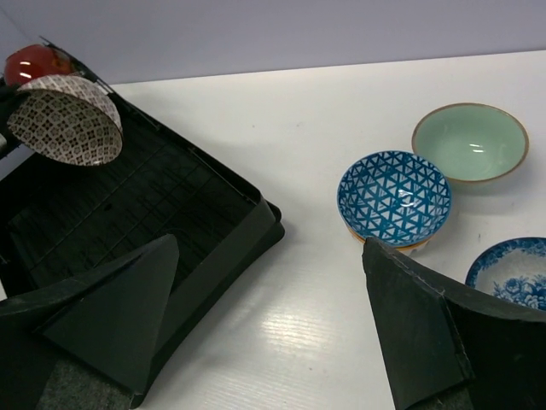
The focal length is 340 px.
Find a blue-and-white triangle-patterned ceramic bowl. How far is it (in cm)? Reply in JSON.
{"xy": [393, 194], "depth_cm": 40.9}
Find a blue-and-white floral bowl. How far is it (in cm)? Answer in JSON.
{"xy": [508, 272], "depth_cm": 31.4}
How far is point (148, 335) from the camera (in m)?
0.119
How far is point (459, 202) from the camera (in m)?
0.412
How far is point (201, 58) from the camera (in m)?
0.672
